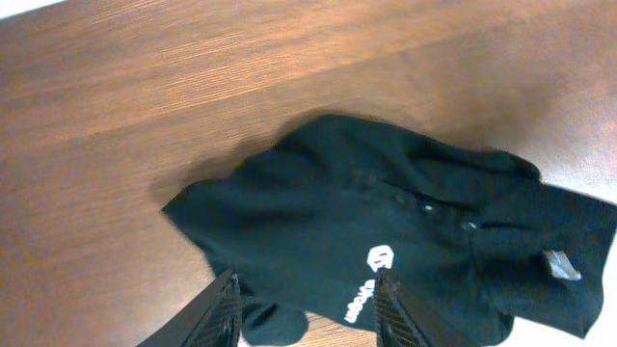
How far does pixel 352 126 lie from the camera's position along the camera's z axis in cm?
31.2

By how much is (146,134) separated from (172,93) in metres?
0.053

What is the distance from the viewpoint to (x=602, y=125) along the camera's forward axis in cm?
32.5

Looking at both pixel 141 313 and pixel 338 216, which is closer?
pixel 338 216

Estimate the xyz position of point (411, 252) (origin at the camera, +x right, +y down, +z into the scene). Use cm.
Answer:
(9.3, 7.1, 28.5)

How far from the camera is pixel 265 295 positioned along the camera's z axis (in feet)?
0.950

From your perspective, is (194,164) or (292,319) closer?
(292,319)

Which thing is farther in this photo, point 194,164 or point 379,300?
point 194,164

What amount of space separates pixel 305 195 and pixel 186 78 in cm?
18.7

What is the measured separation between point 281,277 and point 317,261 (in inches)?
1.45

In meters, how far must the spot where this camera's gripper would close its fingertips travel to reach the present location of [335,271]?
0.189

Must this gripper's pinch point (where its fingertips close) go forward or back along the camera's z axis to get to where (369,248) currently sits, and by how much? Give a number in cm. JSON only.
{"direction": "forward", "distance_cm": 17.9}

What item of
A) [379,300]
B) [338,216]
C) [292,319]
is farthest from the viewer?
[292,319]

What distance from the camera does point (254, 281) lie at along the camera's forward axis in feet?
0.951

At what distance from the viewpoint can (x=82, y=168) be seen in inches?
13.61

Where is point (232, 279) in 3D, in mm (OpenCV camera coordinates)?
(-22, 30, 88)

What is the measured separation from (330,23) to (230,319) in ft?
1.045

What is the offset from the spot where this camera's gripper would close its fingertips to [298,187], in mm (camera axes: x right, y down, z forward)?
(-9, -22, 189)

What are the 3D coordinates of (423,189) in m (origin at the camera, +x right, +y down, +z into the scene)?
(0.109, 0.015, 0.299)

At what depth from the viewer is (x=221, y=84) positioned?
0.337 meters

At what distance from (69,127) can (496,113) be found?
464mm

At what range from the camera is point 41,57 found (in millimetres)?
342

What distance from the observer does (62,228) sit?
1.145ft

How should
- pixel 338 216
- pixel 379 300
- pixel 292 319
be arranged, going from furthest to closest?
pixel 292 319 → pixel 338 216 → pixel 379 300

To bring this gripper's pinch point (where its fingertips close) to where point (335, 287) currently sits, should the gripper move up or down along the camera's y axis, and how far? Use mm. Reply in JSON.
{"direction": "down", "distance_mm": 68}

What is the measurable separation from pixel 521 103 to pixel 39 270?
56.2 cm

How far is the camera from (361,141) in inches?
11.98
